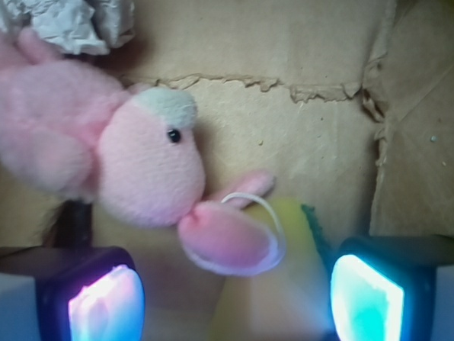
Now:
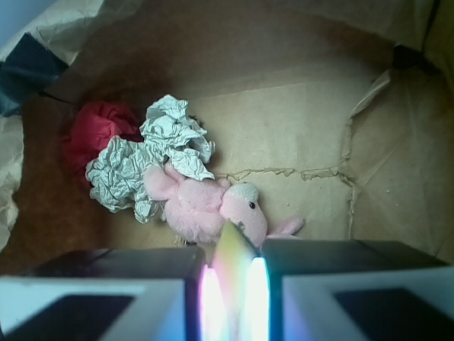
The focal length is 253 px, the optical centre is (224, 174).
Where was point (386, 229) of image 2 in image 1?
[422, 203]
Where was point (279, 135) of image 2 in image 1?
[259, 19]
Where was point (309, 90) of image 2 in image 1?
out of view
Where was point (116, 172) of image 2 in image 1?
out of view
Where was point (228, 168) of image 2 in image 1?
[161, 68]
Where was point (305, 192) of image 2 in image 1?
[294, 124]
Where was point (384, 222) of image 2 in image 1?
[420, 190]
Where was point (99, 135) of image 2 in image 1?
out of view
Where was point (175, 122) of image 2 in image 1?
out of view
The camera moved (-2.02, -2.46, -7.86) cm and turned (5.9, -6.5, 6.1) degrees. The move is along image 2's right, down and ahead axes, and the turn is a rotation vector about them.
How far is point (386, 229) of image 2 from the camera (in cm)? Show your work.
Match in image 1: (422, 203)
Lens distortion: too large to triangulate
Depth ≈ 15.8 cm
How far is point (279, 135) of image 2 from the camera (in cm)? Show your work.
Match in image 1: (259, 19)
Lens distortion: too large to triangulate
Depth ≈ 17.8 cm
